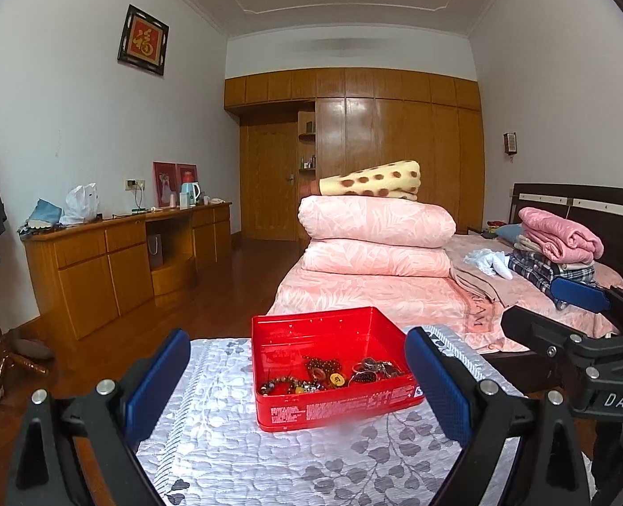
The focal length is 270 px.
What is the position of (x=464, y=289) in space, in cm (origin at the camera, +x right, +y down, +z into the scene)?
(61.0, 14.4, 96.4)

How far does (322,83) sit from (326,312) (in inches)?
143.27

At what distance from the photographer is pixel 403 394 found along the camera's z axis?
330 mm

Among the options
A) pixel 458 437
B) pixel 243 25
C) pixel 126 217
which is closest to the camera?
pixel 458 437

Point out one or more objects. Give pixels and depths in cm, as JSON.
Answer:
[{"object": "red tin", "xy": [332, 365], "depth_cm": 44.2}, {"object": "wardrobe", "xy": [385, 143], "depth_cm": 330.4}]

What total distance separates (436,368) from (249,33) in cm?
471.9

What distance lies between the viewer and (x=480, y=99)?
2890 millimetres

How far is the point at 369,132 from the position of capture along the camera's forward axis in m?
3.301

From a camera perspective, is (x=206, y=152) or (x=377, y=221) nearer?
(x=377, y=221)

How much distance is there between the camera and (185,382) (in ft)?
1.242

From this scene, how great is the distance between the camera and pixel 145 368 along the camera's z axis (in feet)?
0.253

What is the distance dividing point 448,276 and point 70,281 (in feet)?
6.129

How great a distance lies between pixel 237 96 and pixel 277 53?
89.1 cm

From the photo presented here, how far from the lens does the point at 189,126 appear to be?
9.039ft

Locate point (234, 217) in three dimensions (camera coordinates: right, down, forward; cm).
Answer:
(-119.1, -55.8, 413.0)

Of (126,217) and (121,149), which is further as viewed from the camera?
(121,149)

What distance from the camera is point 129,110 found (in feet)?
5.820

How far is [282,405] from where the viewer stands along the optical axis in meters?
0.292
